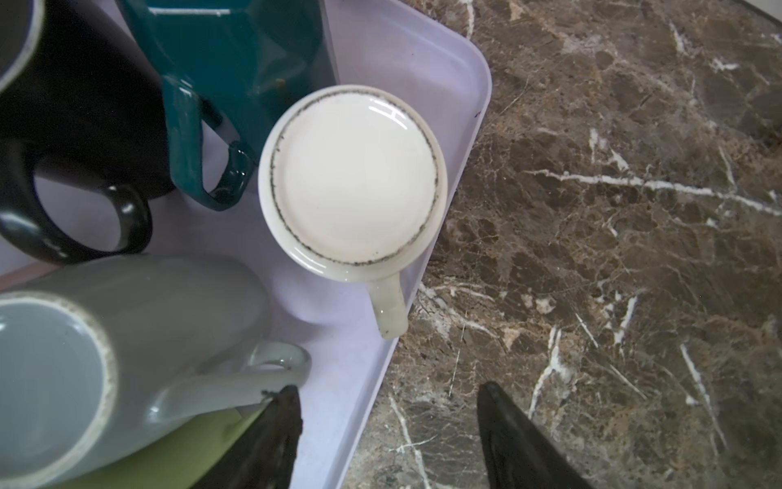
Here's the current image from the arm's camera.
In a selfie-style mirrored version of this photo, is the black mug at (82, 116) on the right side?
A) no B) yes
B) yes
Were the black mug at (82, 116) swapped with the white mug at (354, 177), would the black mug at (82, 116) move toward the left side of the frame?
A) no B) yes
A) no
